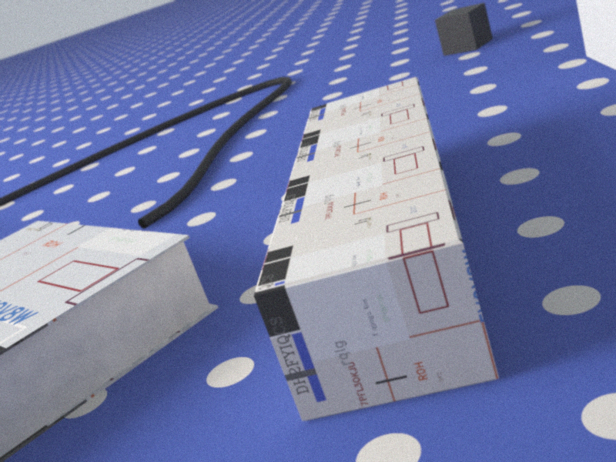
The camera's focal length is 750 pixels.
* **nearer the camera, the cube at pixel [463, 29] or the box at pixel [370, 263]:** box
* **the box at pixel [370, 263] / the cube at pixel [463, 29] distance (mm):** 398
* **distance from camera to the surface at [302, 350] (mm):** 181
* **more remote of the surface at [356, 409] and the surface at [20, 237]:** surface at [20, 237]
* **the surface at [423, 368] depth value (mm):** 181
* **farther object (the surface at [142, 113] | the surface at [193, 288]):** surface at [142, 113]
* **the surface at [433, 48] depth from viewpoint (mm):** 589
